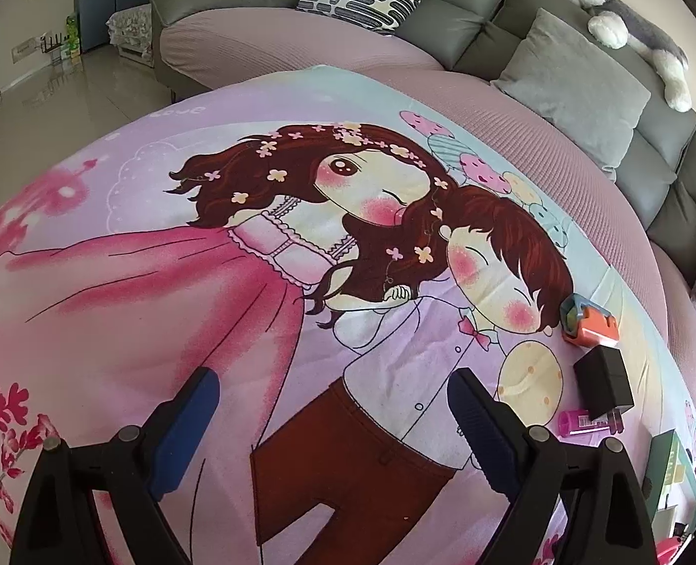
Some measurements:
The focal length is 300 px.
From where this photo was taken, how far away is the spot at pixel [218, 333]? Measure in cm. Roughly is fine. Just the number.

13

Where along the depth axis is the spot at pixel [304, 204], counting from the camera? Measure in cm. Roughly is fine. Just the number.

19

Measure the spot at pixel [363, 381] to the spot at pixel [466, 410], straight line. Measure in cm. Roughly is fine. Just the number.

6

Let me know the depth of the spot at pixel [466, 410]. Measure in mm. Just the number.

95

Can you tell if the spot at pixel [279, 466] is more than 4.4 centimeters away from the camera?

Yes

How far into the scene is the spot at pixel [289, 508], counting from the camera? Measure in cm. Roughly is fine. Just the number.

10

